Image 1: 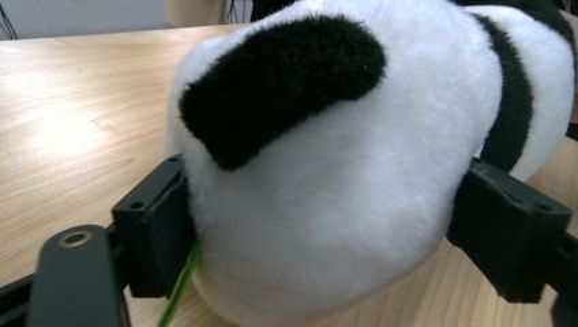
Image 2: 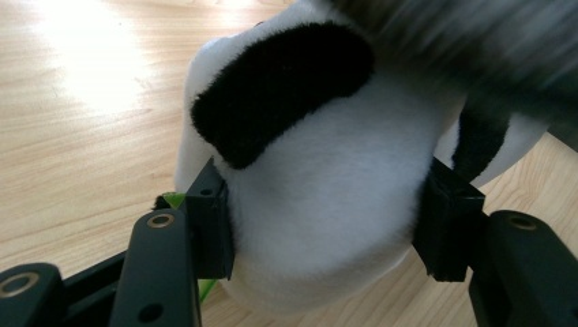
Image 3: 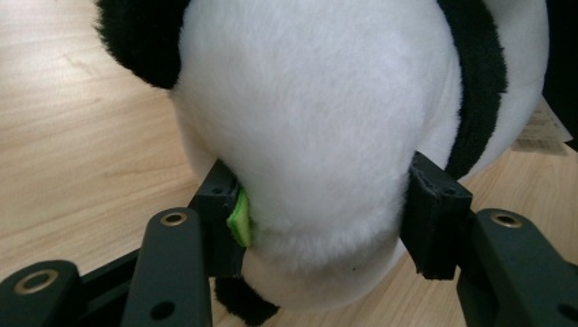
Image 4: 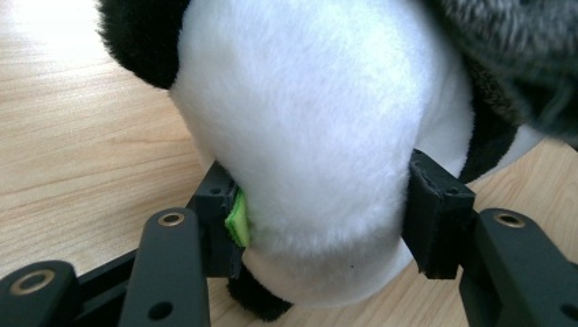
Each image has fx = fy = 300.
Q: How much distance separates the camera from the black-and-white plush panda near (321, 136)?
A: About 87 mm
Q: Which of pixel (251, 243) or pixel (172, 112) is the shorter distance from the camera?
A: Pixel (251, 243)
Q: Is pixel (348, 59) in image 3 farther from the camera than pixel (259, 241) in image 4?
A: No
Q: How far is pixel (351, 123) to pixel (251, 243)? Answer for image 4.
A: About 52 mm
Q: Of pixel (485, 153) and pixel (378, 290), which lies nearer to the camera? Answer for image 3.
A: Pixel (485, 153)
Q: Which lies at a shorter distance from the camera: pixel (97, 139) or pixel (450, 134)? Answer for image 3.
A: Pixel (450, 134)
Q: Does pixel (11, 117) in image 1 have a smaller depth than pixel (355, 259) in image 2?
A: No
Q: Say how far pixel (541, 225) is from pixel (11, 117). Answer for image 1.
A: About 269 mm
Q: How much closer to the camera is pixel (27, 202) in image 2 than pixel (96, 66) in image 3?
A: 61 mm
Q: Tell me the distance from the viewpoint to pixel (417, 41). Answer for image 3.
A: About 92 mm
